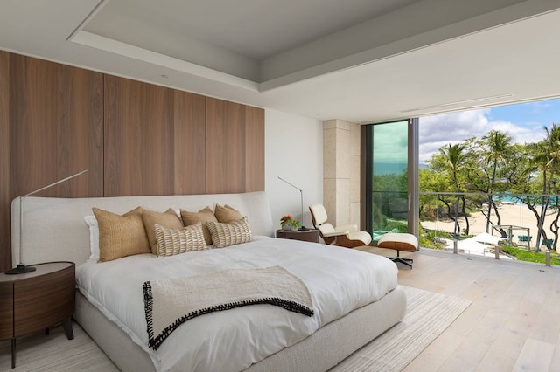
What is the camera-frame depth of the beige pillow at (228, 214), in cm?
395.9
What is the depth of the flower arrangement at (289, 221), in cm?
482.8
